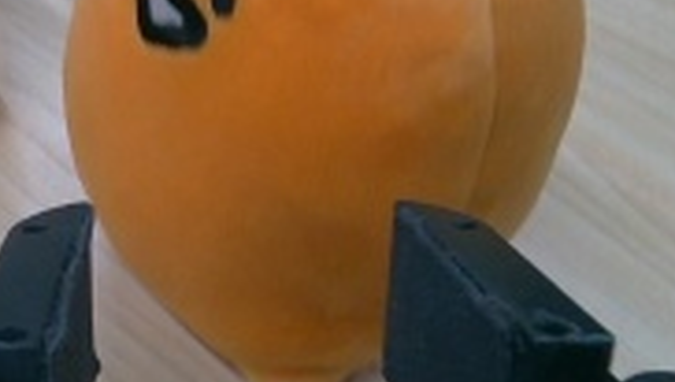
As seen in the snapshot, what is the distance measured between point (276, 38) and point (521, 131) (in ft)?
0.162

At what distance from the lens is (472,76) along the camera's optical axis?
5.86 inches

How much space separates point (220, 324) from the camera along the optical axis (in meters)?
0.181

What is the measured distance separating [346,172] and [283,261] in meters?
0.027

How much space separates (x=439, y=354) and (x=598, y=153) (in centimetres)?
21.9

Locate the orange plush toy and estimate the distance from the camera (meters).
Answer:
[328,57], 0.145 meters

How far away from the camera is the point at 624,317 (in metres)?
0.253

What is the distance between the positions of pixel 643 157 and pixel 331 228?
173mm

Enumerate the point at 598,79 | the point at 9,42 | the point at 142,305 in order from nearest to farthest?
the point at 142,305, the point at 9,42, the point at 598,79

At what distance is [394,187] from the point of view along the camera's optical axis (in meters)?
0.149

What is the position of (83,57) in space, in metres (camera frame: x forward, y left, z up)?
(0.171, 0.056, 0.029)

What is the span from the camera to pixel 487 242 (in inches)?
3.79

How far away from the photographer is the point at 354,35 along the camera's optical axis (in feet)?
0.471

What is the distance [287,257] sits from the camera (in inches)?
6.48

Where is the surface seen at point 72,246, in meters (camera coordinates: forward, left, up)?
(0.090, 0.031, -0.006)

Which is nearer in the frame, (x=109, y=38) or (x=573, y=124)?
(x=109, y=38)

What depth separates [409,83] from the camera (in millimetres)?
147

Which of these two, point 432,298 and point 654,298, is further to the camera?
point 654,298
